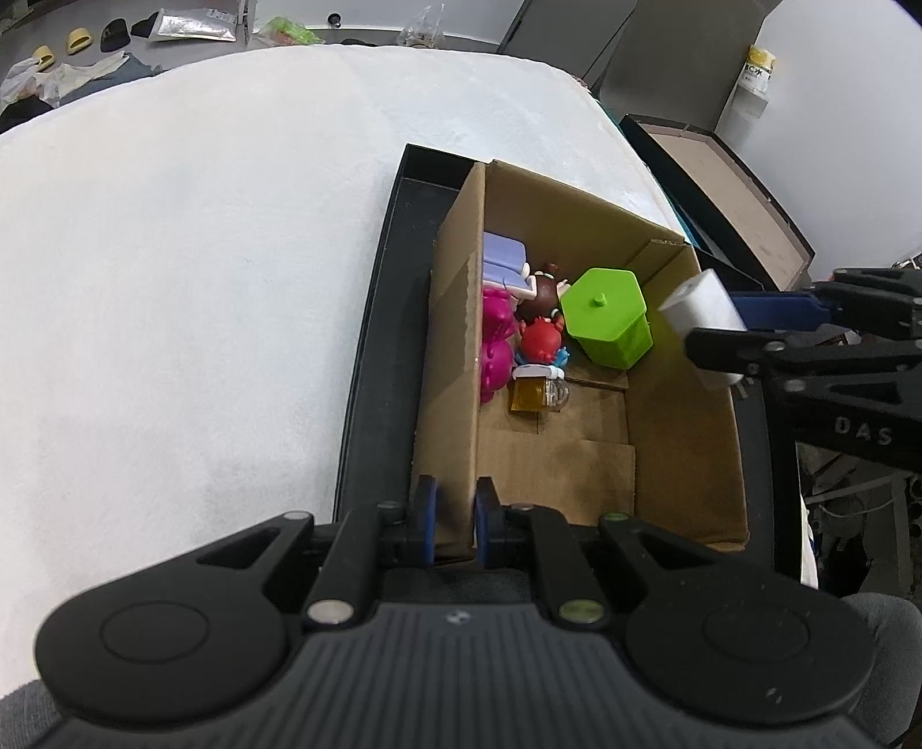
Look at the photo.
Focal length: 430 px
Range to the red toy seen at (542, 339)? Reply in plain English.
That's 26.3 cm.
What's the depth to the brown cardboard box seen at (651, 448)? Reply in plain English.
26.7 cm.
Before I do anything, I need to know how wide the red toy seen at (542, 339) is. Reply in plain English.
About 2.6 cm.
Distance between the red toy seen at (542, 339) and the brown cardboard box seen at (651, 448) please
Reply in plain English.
That's roughly 10.6 cm.
